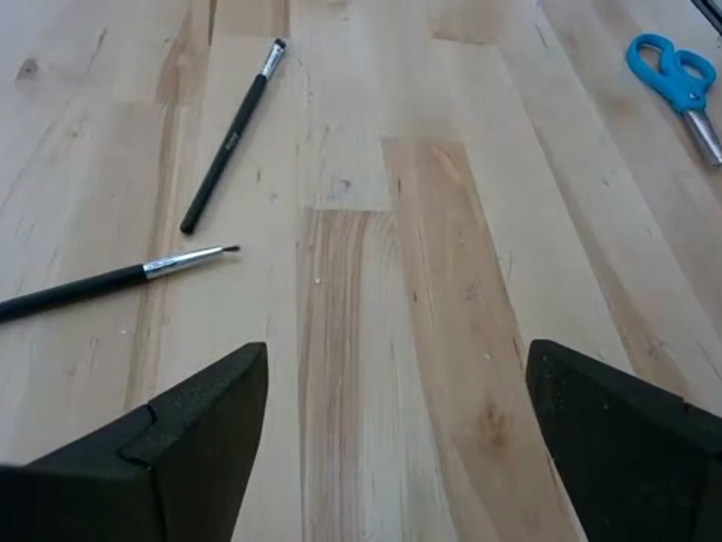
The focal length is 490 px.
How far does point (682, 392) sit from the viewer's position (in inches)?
7.31

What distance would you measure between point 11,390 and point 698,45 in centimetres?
44.4

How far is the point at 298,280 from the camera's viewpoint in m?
0.187

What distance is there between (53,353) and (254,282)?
0.070 meters

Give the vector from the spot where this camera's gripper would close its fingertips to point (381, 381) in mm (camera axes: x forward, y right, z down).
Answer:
(60, -2, 18)

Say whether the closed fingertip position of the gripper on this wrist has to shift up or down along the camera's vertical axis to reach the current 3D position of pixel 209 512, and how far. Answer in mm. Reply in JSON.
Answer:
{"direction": "down", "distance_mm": 17}

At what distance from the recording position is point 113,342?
16.2cm

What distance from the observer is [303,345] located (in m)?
0.173

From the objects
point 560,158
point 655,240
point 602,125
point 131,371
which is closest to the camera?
point 131,371

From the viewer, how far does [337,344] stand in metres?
0.175

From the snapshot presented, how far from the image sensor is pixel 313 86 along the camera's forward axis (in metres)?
0.254

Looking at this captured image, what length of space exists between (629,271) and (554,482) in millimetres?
105

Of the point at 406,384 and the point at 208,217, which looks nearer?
the point at 406,384

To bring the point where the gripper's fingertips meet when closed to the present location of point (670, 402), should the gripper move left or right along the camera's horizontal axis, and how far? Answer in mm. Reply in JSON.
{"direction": "right", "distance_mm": 39}

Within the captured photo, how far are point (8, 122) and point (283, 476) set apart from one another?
0.192 meters

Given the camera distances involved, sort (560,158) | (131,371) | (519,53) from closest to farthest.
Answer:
(131,371)
(560,158)
(519,53)

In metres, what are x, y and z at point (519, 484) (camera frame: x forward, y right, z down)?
(0.157, 0.051, 0.069)

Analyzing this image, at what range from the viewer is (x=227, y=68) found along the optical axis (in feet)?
0.828

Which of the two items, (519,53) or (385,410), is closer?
(385,410)

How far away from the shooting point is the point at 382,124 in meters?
0.246

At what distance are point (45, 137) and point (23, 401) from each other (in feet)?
0.390

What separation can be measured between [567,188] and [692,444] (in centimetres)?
19.8

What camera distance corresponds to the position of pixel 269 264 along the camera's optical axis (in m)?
0.189

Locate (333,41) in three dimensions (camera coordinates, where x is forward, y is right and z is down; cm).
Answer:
(28.0, -1.6, -13.2)

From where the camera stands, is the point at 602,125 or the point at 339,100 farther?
the point at 602,125

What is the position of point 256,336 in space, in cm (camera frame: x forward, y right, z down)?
(17.2, -3.7, 2.3)

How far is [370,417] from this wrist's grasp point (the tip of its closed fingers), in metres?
0.060
